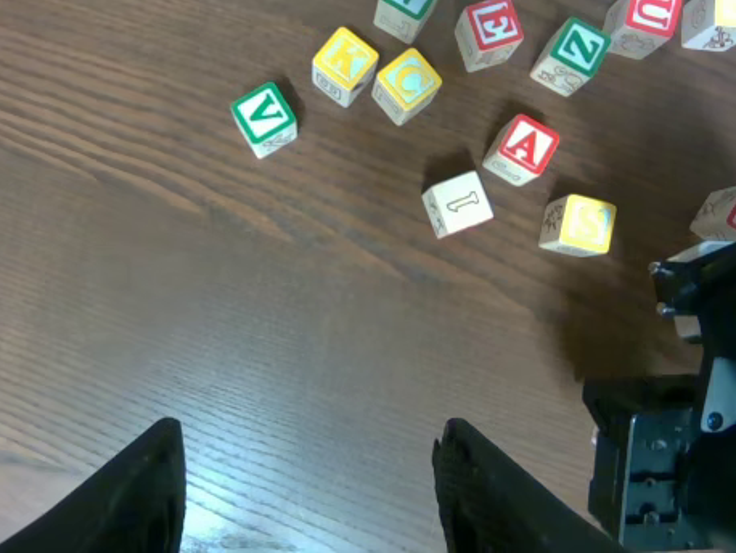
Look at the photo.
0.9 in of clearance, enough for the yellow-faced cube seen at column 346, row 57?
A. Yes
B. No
B
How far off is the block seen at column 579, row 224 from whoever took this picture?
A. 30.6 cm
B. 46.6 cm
A
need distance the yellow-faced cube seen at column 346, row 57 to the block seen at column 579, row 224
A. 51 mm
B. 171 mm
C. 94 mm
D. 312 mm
B
